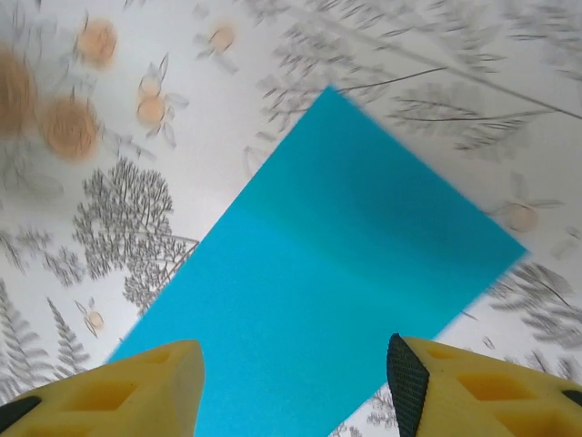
[INFO] camera depth of point (165,236): 157 millimetres
[INFO] camera depth of point (527,100): 123 millimetres
[INFO] camera depth of point (328,260): 144 millimetres
[INFO] camera depth of point (264,20): 137 millimetres
[INFO] camera depth of point (36,73): 160 millimetres
[INFO] camera depth of point (566,197): 124 millimetres
